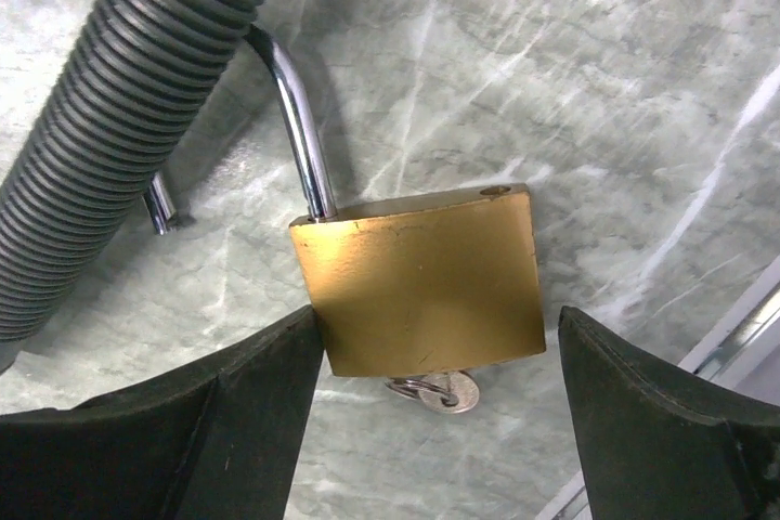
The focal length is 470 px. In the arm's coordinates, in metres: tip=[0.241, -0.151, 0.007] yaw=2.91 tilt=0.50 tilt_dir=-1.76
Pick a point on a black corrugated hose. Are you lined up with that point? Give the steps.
Black corrugated hose: pixel (88, 141)
Going straight down, the gripper lands at: (439, 316)
Gap right in the image ≈ -0.074 m
Gap up in the image ≈ 0.058 m
Image right, in the arm's axes = (cos(yaw), sin(yaw)) = (cos(2.91), sin(2.91)) = (-0.973, 0.230)
Image up, in the arm's axes = (-sin(yaw), cos(yaw)) = (-0.230, -0.973)
Move = gap right × image right + gap up × image up = -0.074 × (-0.973, 0.230) + 0.058 × (-0.230, -0.973) = (0.059, -0.073) m
New position = tip + move = (0.241, -0.151) + (0.059, -0.073) = (0.300, -0.224) m
Length of the move = √(0.059² + (-0.073)²) = 0.094 m
Lined up (within 0.02 m)? 0.094 ≥ 0.02, so no
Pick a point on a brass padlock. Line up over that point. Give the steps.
Brass padlock: pixel (424, 282)
Going straight down, the gripper lands at: (439, 316)
Gap right in the image ≈ -0.003 m
Gap up in the image ≈ 0.019 m
Image right, in the arm's axes = (cos(yaw), sin(yaw)) = (cos(2.91), sin(2.91)) = (-0.973, 0.230)
Image up, in the arm's axes = (-sin(yaw), cos(yaw)) = (-0.230, -0.973)
Move = gap right × image right + gap up × image up = -0.003 × (-0.973, 0.230) + 0.019 × (-0.230, -0.973) = (-0.001, -0.019) m
New position = tip + move = (0.241, -0.151) + (-0.001, -0.019) = (0.240, -0.170) m
Length of the move = √((-0.001)² + (-0.019)²) = 0.019 m
Lined up before moving (within 0.02 m)? 0.019 < 0.02, so yes
